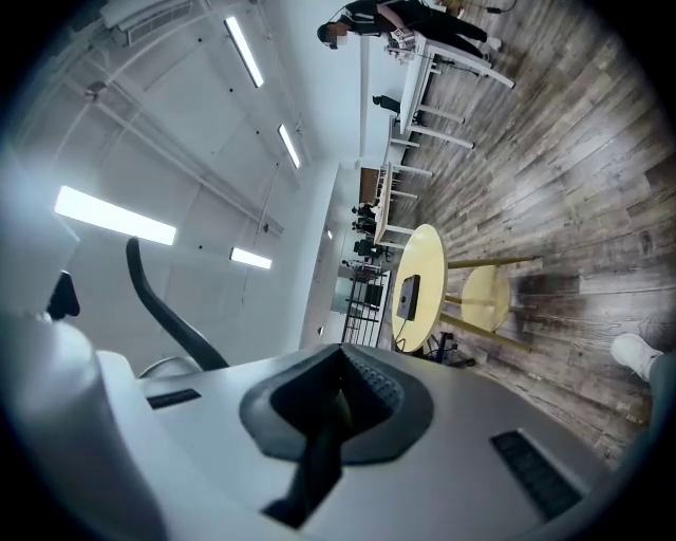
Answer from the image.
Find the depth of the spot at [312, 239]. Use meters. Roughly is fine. The depth is 4.81 meters.
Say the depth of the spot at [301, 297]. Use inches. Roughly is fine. 183 inches from the camera.
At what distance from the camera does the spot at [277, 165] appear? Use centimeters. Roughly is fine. The camera is 374 centimeters from the spot at [277, 165].
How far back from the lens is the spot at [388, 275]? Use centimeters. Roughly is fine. Close to 446 centimeters.
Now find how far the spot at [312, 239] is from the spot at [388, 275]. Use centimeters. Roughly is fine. Straight line: 252 centimeters.
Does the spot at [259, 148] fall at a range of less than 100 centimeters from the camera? no
